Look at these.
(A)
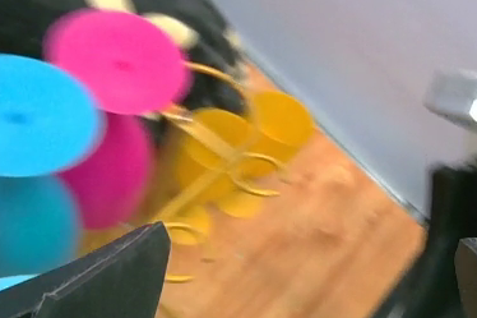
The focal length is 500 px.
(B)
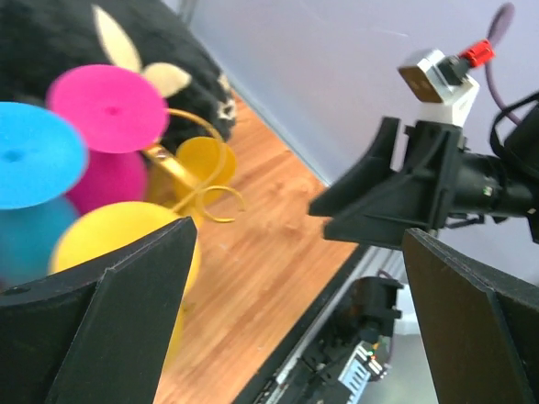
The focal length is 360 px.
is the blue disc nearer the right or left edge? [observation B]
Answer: Left.
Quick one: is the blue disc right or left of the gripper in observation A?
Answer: Left.
